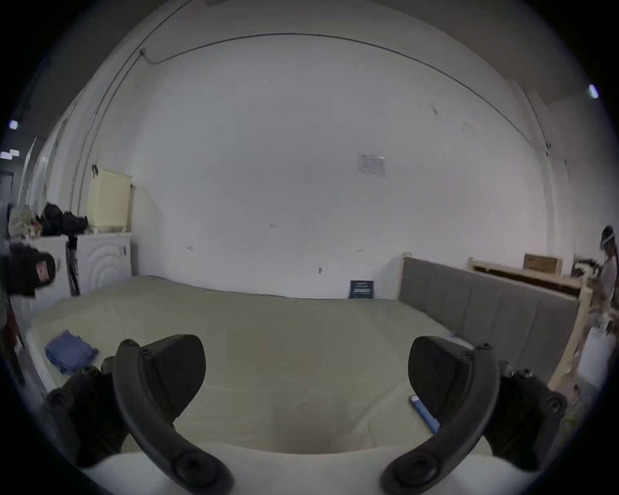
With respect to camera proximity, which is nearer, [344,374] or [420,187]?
[344,374]

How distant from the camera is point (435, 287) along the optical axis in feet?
2.632

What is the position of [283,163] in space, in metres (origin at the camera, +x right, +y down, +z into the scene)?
(-0.184, -0.598, 1.200)

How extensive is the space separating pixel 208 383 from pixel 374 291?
1196 millimetres

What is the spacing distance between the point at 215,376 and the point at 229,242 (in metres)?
0.964

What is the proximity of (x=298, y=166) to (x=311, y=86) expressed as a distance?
31.43 inches

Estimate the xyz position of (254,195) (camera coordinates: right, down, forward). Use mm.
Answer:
(-382, -362, 1204)

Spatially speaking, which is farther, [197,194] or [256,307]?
[197,194]

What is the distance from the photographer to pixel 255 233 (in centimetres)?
121.9

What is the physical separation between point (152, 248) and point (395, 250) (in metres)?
1.974

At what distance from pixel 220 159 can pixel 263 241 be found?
0.719 meters

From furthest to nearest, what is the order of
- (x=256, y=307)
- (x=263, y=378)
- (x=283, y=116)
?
(x=283, y=116)
(x=256, y=307)
(x=263, y=378)

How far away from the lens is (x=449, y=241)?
1297mm

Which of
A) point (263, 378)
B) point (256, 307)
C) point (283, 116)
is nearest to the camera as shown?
point (263, 378)

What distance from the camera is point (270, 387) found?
39.5cm

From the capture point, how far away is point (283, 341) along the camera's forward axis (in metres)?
0.642

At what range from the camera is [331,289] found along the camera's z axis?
1268 mm

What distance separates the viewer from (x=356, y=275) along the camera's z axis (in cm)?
127.2

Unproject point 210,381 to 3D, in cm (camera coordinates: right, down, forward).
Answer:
(-27.3, 36.6, 36.8)

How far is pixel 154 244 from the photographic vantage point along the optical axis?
118.2 centimetres

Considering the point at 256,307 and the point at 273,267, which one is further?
the point at 273,267

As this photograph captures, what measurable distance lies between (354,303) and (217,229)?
3.494 feet

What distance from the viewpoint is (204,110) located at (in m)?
1.121
